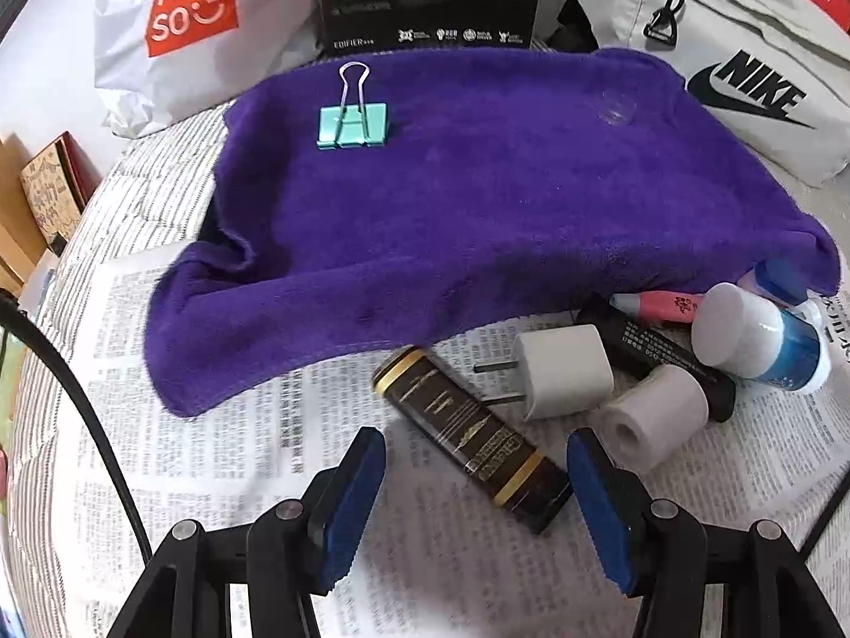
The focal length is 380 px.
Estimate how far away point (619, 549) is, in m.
0.068
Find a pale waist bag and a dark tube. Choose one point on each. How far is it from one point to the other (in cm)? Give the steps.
Pale waist bag: pixel (748, 83), depth: about 21.9 cm
Dark tube: pixel (473, 438), depth: about 12.1 cm
Offset across the image: about 36.5 cm
Depth offset = 21.9 - 12.1 = 9.8 cm
Straight-line distance = sqrt(offset across the image^2 + depth offset^2) = sqrt(36.5^2 + 9.8^2) = 37.8 cm
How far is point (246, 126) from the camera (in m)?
0.165
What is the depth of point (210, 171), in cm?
19.5
